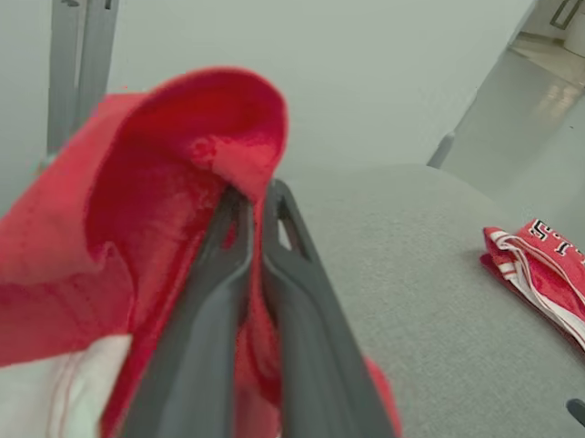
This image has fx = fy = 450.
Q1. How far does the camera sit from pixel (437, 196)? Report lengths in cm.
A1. Approximately 63.8cm.

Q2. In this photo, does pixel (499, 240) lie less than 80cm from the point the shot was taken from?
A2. Yep.

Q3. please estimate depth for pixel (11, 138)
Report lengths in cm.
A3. Approximately 56.7cm.

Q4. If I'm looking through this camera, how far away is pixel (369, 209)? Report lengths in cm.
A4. Approximately 55.1cm.

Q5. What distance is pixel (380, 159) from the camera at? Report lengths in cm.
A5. Approximately 115.3cm.

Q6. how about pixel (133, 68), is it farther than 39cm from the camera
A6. Yep.

